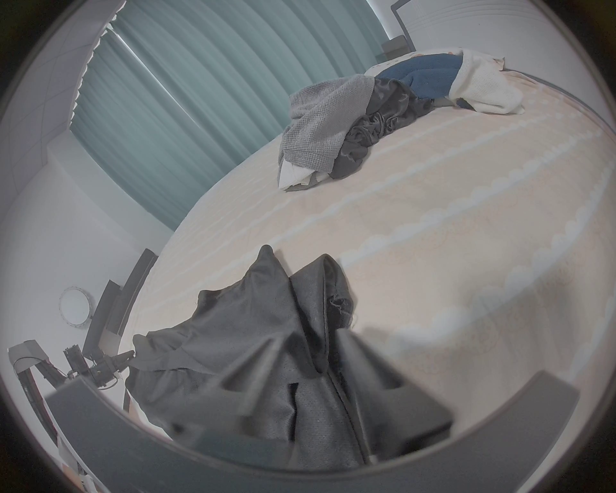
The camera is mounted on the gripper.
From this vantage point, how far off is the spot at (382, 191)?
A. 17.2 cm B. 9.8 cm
A

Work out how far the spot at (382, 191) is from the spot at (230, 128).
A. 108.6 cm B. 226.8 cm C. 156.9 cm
C

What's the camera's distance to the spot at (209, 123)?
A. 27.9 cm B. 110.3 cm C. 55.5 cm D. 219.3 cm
B

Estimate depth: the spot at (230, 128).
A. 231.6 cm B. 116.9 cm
B

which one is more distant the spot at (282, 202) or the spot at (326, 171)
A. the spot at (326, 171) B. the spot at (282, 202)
B

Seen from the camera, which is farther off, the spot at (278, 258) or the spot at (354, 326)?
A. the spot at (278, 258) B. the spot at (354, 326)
A

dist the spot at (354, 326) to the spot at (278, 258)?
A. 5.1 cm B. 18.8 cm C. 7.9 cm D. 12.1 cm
D

